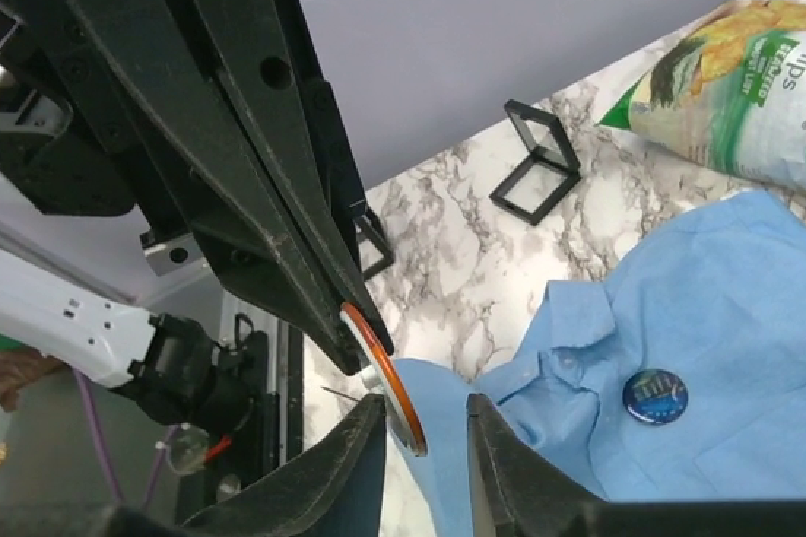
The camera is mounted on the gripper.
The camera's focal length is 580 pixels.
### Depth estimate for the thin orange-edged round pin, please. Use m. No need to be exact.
roughly 0.14 m

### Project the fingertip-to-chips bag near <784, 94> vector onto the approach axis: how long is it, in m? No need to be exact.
roughly 0.31 m

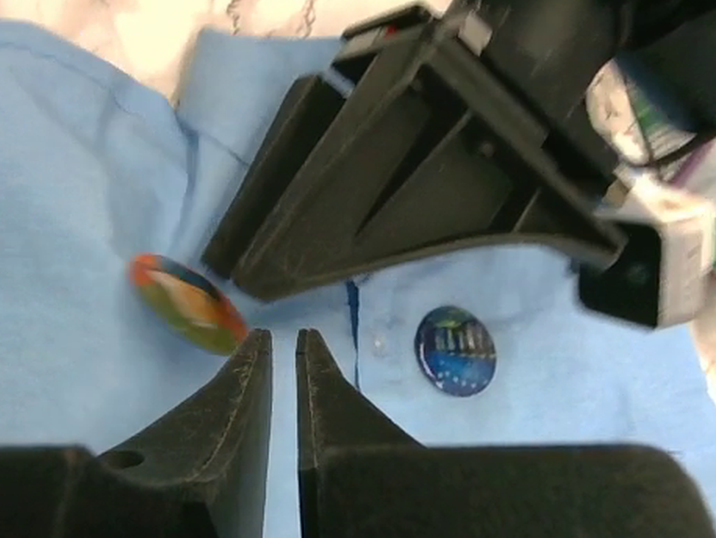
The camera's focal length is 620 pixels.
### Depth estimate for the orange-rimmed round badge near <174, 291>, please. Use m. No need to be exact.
roughly 0.22 m

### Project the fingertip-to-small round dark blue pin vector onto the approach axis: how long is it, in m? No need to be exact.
roughly 0.07 m

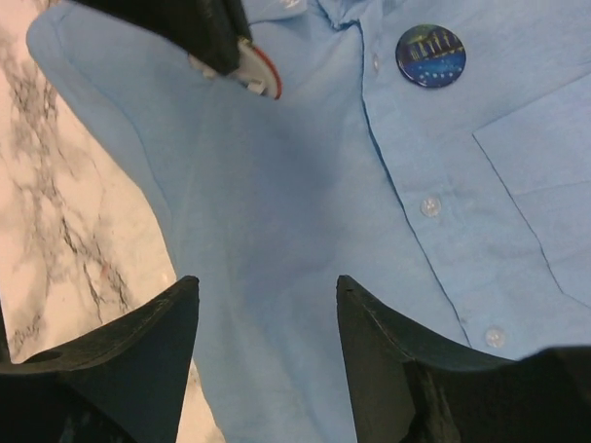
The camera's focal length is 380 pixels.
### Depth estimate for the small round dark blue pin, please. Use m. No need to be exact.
roughly 0.24 m

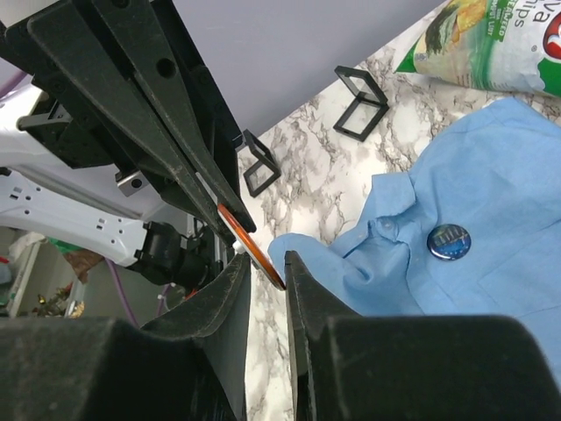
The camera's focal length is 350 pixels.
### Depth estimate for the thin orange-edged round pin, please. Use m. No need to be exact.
roughly 0.13 m

